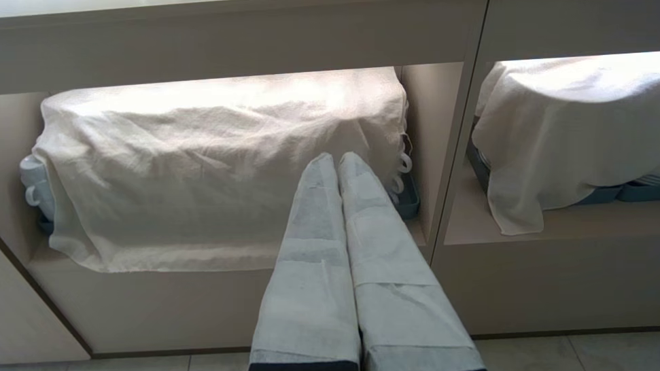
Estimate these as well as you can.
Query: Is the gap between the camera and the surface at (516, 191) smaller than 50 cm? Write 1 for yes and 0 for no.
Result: 0
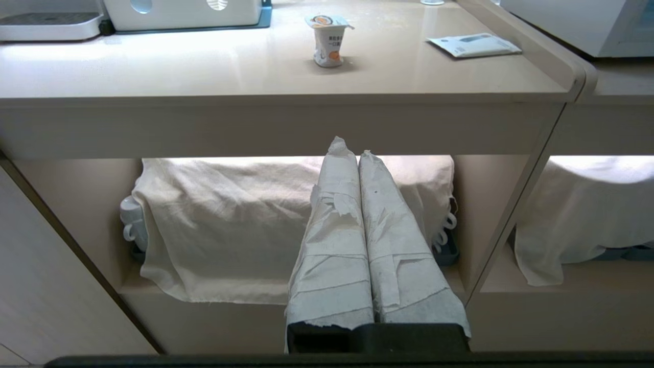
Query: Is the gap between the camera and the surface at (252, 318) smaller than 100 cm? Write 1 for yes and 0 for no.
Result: 1
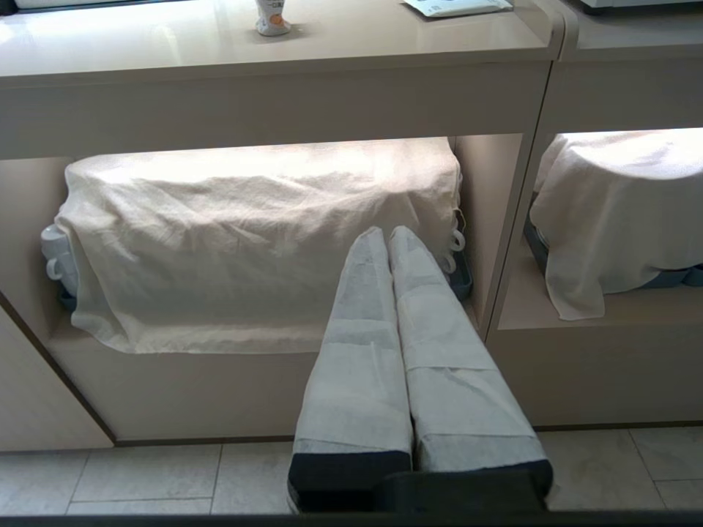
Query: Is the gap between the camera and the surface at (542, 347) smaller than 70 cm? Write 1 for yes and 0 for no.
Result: 0
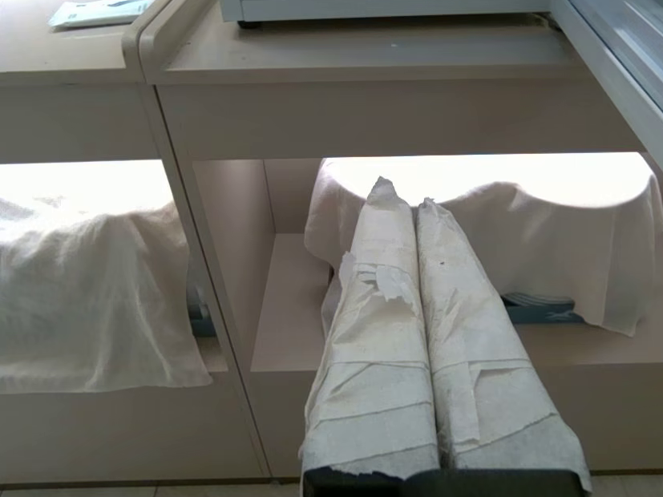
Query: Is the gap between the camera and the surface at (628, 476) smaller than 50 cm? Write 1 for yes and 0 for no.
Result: 0
